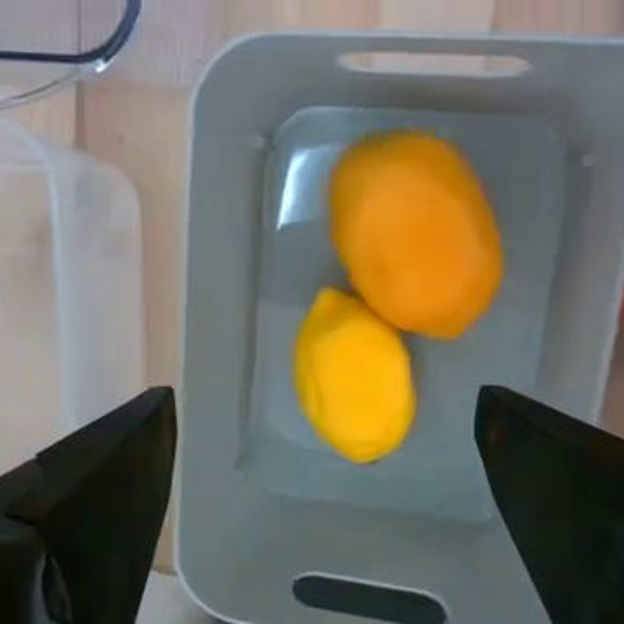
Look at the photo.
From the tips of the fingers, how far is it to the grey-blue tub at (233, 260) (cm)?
12.1
